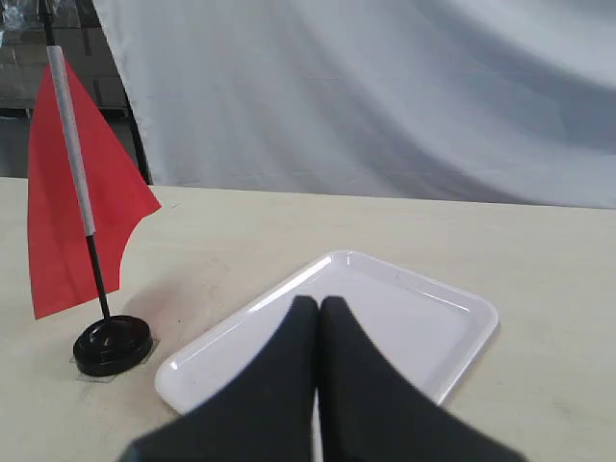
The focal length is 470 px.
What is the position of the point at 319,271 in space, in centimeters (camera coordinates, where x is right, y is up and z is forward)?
(1.3, -6.6, 52.1)

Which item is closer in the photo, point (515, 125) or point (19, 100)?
point (515, 125)

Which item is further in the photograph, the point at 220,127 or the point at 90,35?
the point at 90,35

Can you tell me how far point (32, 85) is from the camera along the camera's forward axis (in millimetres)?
3419

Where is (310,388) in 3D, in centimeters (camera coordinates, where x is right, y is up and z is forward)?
(0.1, -2.9, 7.9)

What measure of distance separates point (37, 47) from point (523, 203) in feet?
11.013

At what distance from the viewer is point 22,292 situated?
52.0 centimetres

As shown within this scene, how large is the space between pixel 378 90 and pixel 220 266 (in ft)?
2.479

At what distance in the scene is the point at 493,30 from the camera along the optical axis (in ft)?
3.453

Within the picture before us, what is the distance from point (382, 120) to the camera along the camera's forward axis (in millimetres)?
1183

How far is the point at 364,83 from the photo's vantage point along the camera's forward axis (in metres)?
1.152

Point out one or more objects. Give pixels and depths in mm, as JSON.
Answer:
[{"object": "flag", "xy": [73, 204], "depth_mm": 368}]

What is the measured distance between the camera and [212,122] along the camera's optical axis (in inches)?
51.47

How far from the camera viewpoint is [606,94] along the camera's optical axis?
107.1 cm

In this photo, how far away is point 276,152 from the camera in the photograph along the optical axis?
1.293 metres

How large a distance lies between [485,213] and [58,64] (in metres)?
0.527

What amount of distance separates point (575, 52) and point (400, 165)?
0.449m

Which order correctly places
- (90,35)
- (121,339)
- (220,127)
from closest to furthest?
(121,339) < (220,127) < (90,35)
